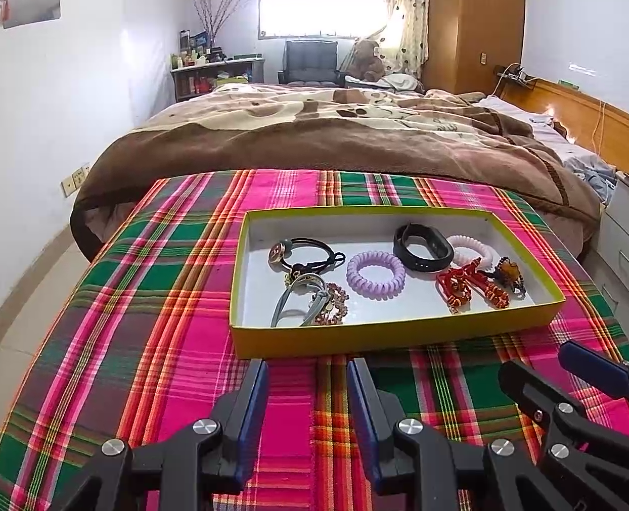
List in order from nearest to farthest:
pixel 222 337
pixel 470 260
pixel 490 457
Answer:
pixel 490 457 → pixel 222 337 → pixel 470 260

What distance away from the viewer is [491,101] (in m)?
1.615

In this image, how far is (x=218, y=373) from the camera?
7.52 inches

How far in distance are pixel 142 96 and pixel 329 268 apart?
2.277 meters

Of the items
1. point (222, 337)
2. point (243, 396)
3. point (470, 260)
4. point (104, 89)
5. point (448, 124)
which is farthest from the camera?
point (104, 89)

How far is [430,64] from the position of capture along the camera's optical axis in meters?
2.221

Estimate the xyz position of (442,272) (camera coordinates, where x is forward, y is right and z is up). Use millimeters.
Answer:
(279, 122, -14)

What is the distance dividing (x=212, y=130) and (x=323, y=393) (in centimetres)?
83.0

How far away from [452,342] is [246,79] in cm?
265.4

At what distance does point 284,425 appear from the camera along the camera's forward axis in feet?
0.539

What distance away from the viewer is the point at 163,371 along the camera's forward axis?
18.8 cm

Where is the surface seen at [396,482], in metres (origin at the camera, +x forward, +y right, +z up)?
(0.060, 0.021, -0.056)

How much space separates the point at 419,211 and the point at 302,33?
2885mm

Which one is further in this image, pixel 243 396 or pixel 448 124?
pixel 448 124

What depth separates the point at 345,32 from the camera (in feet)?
7.619

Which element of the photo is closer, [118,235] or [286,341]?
[286,341]

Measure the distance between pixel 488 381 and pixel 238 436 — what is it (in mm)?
191

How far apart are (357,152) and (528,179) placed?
1.783 feet

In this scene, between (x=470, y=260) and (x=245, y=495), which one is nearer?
(x=245, y=495)

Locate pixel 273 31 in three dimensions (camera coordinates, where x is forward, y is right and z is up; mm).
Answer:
(2338, -368, 2117)

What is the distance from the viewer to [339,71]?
7.865ft

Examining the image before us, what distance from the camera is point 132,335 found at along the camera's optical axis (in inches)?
8.26

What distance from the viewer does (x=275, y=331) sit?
18.3cm
